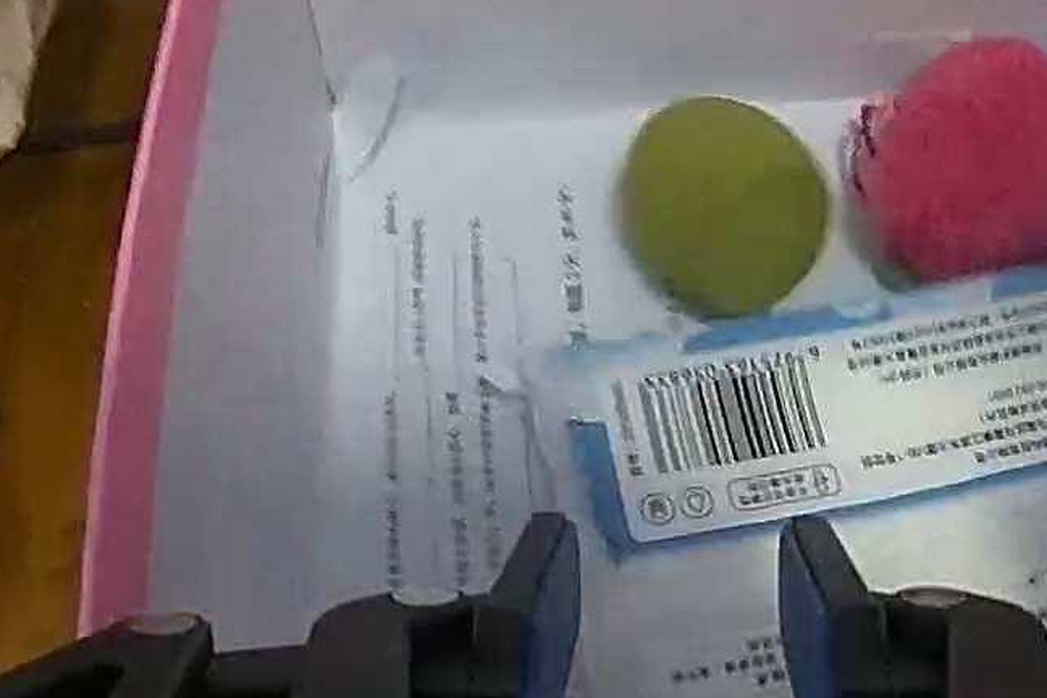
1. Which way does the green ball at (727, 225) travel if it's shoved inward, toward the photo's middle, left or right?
left
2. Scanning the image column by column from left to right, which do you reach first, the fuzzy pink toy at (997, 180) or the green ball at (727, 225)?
the green ball
